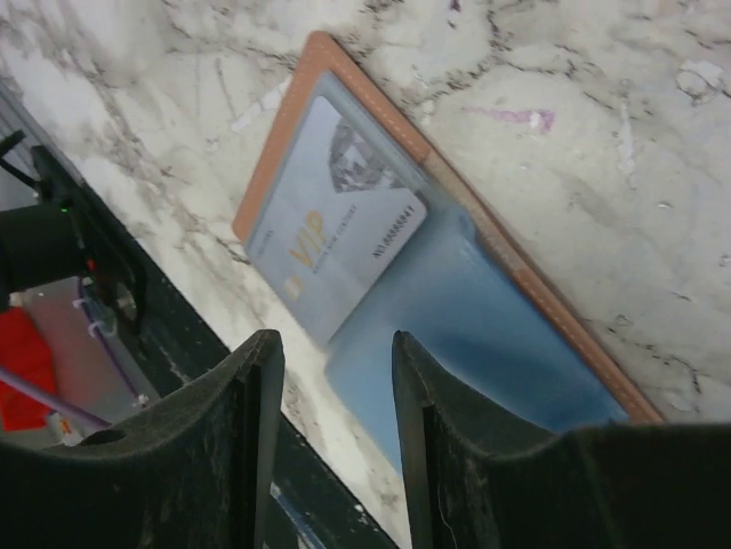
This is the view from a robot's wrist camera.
**Is the spot at (x=615, y=61) nearer the camera than the spot at (x=287, y=166) is? Reply YES or NO.**
YES

**Report the depth value at the spot at (x=657, y=135). (Unit: inches) A rough figure will do. Just the number.**
4

**Is the spot at (x=672, y=265) nearer than 6 inches to the camera or not? Reply YES or NO.**
YES

**Which one is farther, camera-wise: the spot at (x=661, y=224) or the spot at (x=27, y=251)?**
spot at (x=27, y=251)

**If I'm looking through this camera, how far away is the spot at (x=91, y=97) (inches)? A rough figure will do. Just the number.**
13

**What is the direct line distance between the spot at (x=27, y=251) and the spot at (x=91, y=97) (inches)? A rough figure will do. Just the number.**
5

